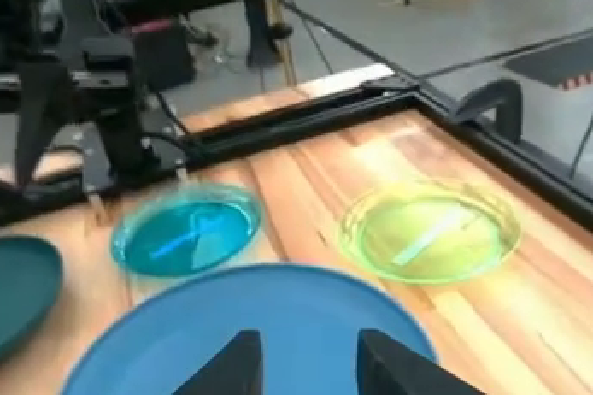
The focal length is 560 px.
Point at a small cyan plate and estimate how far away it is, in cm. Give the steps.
Pixel: (187, 236)
Endpoints: (114, 255), (258, 207)
Size in pixels = √((258 − 114)² + (255 − 207)²) = 152 px
Actual size ≈ 15.1 cm
Depth = focal length × actual size ÷ size in pixels = 560 × 15.1 ÷ 152 = 55.6 cm
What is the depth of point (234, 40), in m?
3.52
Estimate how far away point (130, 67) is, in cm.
37.6
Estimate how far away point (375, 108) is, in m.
0.69
